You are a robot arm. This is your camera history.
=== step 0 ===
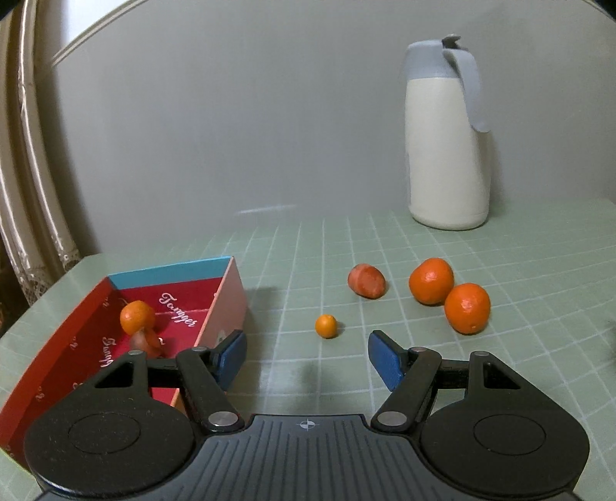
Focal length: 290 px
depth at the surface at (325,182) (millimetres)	480
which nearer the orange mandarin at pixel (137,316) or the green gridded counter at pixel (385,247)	orange mandarin
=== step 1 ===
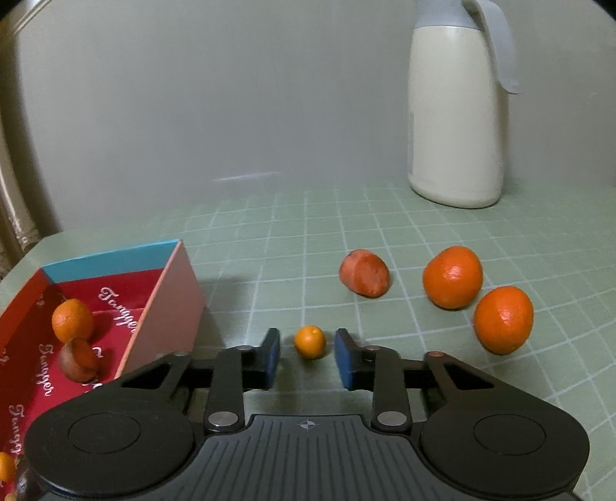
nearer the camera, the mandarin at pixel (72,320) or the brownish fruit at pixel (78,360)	brownish fruit
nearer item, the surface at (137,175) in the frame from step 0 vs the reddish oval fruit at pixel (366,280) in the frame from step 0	reddish oval fruit at pixel (366,280) in the frame from step 0
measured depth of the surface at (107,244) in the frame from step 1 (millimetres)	330
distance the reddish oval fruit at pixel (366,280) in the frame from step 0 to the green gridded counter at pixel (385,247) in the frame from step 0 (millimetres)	110
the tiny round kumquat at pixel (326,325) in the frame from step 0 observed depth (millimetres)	226
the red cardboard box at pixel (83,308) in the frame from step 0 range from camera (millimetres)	228
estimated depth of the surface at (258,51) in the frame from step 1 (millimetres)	312
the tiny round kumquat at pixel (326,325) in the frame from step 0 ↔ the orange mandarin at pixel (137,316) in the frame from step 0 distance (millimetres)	184
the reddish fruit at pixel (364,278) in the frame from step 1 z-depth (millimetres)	189
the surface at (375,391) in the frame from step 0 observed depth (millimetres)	179
